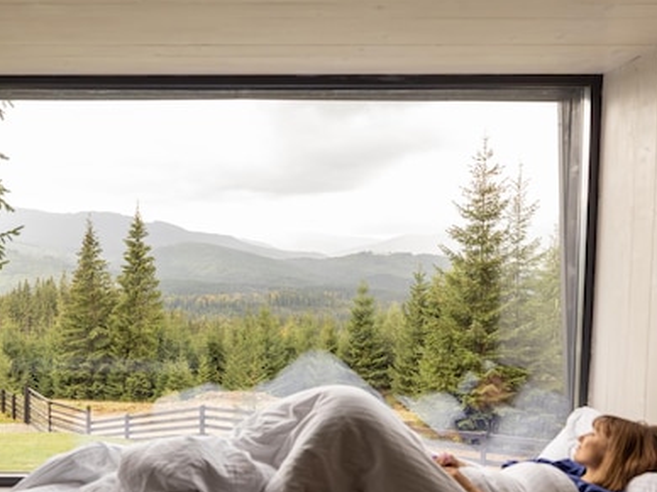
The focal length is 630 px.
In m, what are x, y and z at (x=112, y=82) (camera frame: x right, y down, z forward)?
(-0.81, -0.61, 2.31)

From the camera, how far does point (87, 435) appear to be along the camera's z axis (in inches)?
92.3

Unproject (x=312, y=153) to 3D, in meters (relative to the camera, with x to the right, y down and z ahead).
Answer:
(-0.07, -0.36, 2.47)

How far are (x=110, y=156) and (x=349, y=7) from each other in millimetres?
1123

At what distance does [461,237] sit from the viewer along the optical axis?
248 cm

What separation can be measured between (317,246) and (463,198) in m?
0.58

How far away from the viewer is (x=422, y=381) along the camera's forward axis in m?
2.46

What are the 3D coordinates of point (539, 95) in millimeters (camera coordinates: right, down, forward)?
(780, -560, 2515)

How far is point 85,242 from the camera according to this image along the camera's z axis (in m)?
2.33

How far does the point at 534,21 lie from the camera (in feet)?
6.18

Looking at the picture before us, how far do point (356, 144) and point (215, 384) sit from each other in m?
1.08

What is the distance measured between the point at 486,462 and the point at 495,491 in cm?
77

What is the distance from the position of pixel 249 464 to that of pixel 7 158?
151cm

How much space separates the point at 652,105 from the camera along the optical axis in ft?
7.18

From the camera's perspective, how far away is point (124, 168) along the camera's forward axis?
237cm

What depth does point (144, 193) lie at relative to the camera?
2.38 meters

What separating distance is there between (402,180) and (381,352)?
0.67 m

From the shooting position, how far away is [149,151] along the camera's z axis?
238cm
